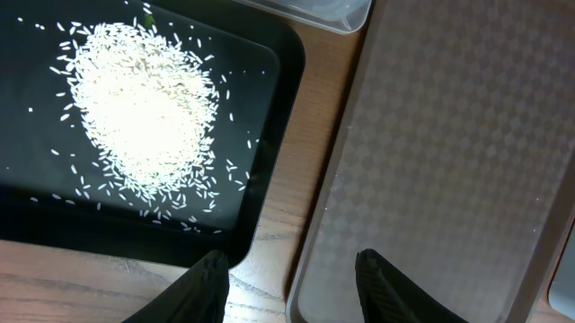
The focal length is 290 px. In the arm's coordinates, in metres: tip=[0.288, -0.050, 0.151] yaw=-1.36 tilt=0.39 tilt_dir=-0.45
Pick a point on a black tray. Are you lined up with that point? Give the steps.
Black tray: pixel (254, 44)
Going straight down, the gripper lands at: (242, 173)
Gap right in the image ≈ 0.010 m
Gap up in the image ≈ 0.104 m
Image right, in the arm's axes = (cos(yaw), sin(yaw)) = (cos(-1.36), sin(-1.36)) = (0.209, -0.978)
Image up, in the arm's axes = (-sin(yaw), cos(yaw)) = (0.978, 0.209)
Move = gap right * image right + gap up * image up = 0.010 * (0.209, -0.978) + 0.104 * (0.978, 0.209) = (0.104, 0.012) m
Target = tip + move = (0.288, -0.050) + (0.104, 0.012) = (0.392, -0.038) m
Length of the move = sqrt(0.104^2 + 0.012^2) = 0.105 m
Lined up (within 0.02 m)? 0.105 >= 0.02, so no
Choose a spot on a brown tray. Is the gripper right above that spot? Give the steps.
Brown tray: pixel (447, 188)
Going straight down, the gripper lands at: (242, 173)
Gap right in the image ≈ 0.208 m
Gap up in the image ≈ -0.023 m
Image right, in the arm's axes = (cos(yaw), sin(yaw)) = (cos(-1.36), sin(-1.36)) = (0.209, -0.978)
Image up, in the arm's axes = (-sin(yaw), cos(yaw)) = (0.978, 0.209)
Move = gap right * image right + gap up * image up = 0.208 * (0.209, -0.978) + (-0.023) * (0.978, 0.209) = (0.021, -0.208) m
Target = tip + move = (0.288, -0.050) + (0.021, -0.208) = (0.309, -0.258) m
Length of the move = sqrt(0.021^2 + (-0.208)^2) = 0.209 m
Lined up (within 0.02 m)? 0.209 >= 0.02, so no
